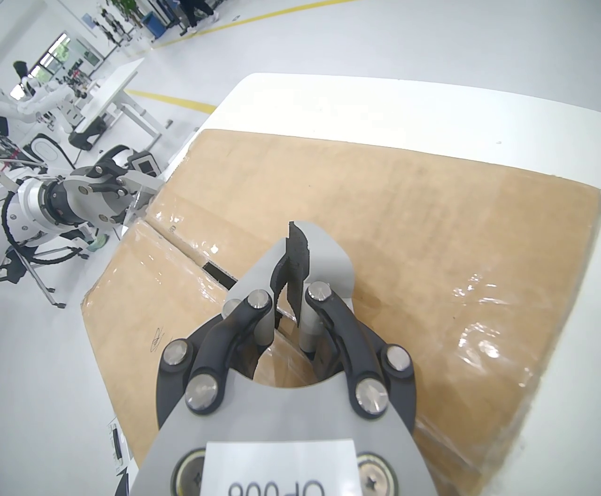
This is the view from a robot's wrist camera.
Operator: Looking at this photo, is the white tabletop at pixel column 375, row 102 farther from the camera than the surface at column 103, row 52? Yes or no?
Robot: No.
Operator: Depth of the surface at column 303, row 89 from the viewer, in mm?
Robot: 476 mm.
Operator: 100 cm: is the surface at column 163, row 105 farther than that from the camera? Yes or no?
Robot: Yes.
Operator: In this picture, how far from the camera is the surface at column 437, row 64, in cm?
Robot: 111.7 cm.
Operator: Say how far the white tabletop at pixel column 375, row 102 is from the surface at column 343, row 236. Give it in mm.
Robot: 343 mm.
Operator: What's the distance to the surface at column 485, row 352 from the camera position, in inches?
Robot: 3.2 in.
